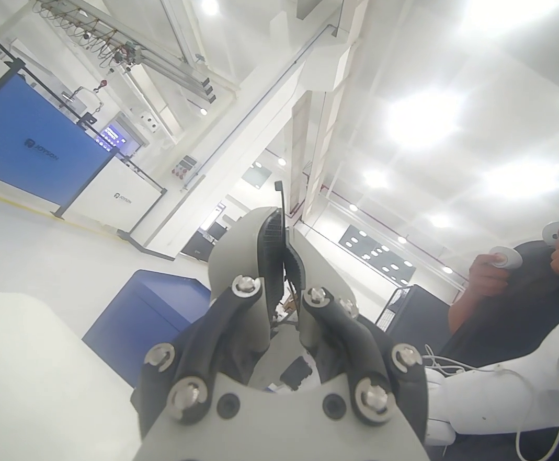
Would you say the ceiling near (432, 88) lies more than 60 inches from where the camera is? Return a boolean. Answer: true
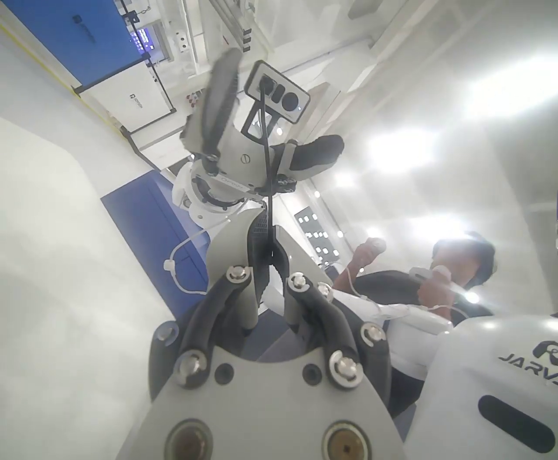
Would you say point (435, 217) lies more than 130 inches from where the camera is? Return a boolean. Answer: true
